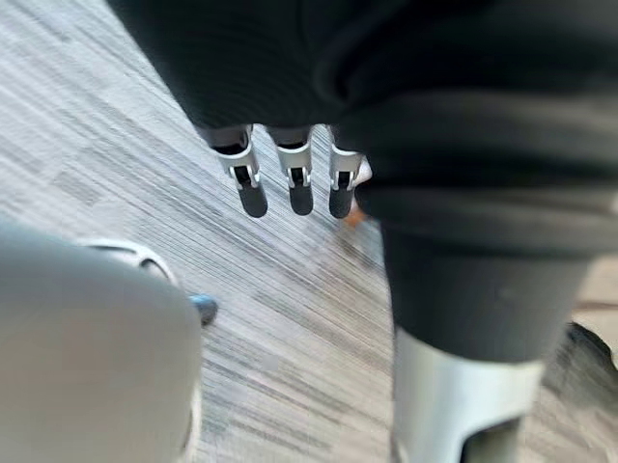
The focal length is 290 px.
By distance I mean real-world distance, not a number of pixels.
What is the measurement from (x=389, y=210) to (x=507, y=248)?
0.02 m

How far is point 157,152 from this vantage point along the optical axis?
58.9 cm

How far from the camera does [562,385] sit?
0.95 meters

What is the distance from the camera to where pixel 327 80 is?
0.06 m

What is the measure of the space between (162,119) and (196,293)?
362 millimetres

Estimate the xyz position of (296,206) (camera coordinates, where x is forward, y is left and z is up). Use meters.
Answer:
(0.220, 0.015, 0.025)

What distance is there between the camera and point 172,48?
0.06 m

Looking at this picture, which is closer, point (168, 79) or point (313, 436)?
point (168, 79)

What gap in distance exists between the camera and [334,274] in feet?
2.31

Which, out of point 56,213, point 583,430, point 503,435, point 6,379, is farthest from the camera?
point 583,430

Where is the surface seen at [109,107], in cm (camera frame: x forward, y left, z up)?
(56.6, 40.1, 25.8)

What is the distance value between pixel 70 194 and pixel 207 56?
2.108 feet

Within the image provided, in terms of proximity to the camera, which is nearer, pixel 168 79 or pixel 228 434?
pixel 168 79

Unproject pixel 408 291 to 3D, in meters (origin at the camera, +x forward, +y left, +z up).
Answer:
(0.066, -0.021, -0.012)

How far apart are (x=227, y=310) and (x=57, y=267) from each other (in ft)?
1.62

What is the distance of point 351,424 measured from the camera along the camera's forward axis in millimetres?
708

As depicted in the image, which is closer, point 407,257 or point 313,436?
point 407,257

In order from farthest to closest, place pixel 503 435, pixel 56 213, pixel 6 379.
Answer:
pixel 56 213
pixel 6 379
pixel 503 435

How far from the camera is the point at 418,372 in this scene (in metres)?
0.07

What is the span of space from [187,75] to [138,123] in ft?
2.08

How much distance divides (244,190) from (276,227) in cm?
49.7

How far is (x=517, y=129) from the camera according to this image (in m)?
0.05

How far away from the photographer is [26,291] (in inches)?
5.09
